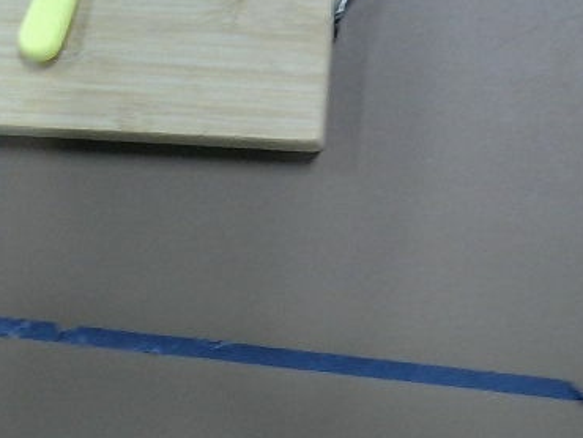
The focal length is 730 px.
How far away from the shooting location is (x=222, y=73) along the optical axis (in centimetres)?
37.2

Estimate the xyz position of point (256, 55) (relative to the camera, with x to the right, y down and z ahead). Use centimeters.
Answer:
(-1.7, -8.1, 37.2)

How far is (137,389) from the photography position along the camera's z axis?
1.223 ft

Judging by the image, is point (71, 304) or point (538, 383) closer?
point (538, 383)

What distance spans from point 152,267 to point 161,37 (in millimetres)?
115

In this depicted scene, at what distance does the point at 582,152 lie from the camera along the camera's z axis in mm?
365

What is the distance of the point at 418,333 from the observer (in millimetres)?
361

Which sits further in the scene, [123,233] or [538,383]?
[123,233]

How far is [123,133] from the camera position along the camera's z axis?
0.374m

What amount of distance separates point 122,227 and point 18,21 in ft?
0.376

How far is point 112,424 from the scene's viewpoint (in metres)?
0.372

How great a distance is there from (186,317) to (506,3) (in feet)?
0.757

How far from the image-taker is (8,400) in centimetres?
37.9

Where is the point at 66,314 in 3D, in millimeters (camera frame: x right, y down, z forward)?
(-115, 49, 381)

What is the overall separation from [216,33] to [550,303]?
0.706 feet

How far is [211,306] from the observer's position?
0.374 metres

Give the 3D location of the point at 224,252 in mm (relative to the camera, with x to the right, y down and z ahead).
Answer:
(-34, 18, 377)

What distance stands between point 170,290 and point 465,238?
0.153 m

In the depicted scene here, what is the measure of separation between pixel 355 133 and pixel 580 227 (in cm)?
12.4

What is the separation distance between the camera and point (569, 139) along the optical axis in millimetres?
366
